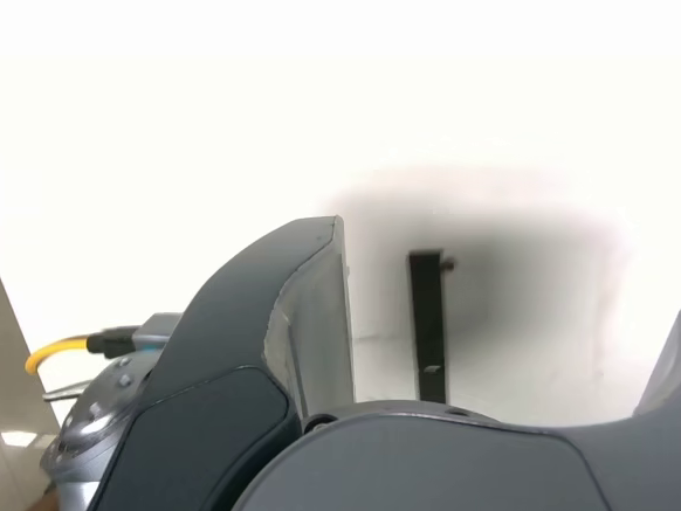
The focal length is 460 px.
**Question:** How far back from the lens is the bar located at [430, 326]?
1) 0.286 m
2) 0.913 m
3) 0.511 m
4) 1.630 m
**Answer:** 1

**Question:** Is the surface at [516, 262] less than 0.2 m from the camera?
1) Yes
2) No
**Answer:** 2

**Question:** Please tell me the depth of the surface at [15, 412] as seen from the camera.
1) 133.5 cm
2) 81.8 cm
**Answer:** 1

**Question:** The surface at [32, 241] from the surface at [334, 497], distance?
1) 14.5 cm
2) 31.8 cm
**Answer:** 2

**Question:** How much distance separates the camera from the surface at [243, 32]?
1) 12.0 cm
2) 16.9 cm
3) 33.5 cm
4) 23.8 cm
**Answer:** 4

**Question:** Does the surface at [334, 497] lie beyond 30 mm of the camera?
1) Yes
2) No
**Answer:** 1

